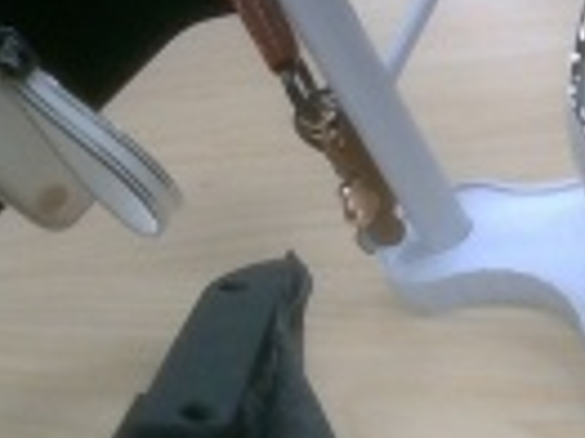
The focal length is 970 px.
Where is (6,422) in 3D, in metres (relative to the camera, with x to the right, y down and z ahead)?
(-0.128, 0.092, 0.450)

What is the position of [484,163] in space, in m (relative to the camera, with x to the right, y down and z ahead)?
(0.084, -0.024, 0.418)

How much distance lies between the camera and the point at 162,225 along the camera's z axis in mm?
355

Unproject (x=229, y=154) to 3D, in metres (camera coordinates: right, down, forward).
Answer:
(-0.033, -0.036, 0.553)

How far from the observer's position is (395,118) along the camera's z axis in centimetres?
33.4

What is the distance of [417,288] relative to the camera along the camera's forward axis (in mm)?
356

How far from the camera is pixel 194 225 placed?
0.51 meters

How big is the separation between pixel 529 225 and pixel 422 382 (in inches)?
2.73

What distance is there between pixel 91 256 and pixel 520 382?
0.29 meters

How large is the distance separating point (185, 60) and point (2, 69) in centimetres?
36.6

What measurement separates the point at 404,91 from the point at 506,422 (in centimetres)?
24.7

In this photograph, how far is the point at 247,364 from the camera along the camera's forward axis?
8.1cm

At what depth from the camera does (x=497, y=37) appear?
503 millimetres

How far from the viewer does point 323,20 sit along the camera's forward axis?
0.31m

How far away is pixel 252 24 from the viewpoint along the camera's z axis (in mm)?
316

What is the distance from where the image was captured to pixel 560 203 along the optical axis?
0.35 m

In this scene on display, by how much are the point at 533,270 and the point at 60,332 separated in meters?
0.26
